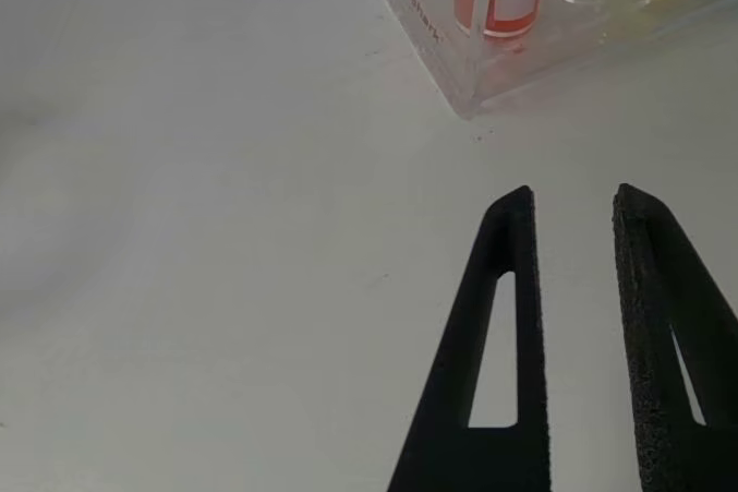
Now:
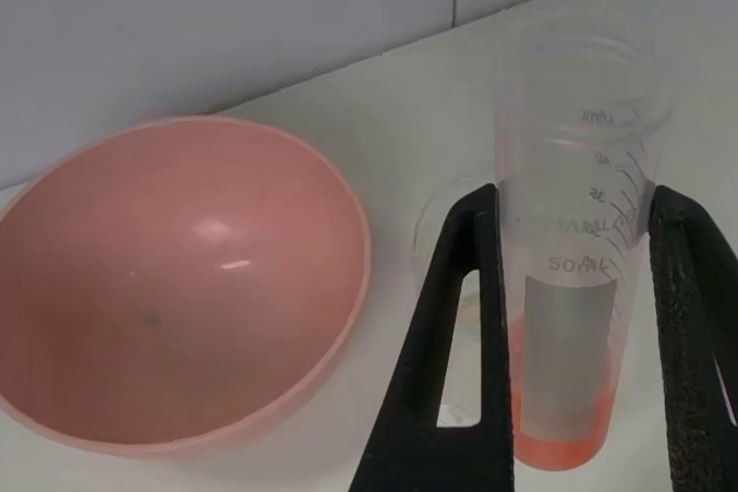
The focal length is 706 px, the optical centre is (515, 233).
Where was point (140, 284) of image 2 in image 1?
out of view
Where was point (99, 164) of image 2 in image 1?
out of view
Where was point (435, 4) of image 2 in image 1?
out of view
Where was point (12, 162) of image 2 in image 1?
out of view
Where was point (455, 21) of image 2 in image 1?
out of view
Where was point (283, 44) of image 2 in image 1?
out of view
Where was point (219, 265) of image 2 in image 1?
out of view
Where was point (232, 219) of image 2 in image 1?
out of view
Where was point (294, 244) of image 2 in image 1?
out of view
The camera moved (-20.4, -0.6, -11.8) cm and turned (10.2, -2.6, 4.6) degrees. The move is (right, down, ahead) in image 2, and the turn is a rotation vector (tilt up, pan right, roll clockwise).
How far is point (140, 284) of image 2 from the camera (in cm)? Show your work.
Same point in image 1: out of view, so can't triangulate
Depth by eye ~ 33.3 cm
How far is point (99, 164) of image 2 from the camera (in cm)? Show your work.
Same point in image 1: out of view, so can't triangulate
Depth by eye ~ 30.7 cm
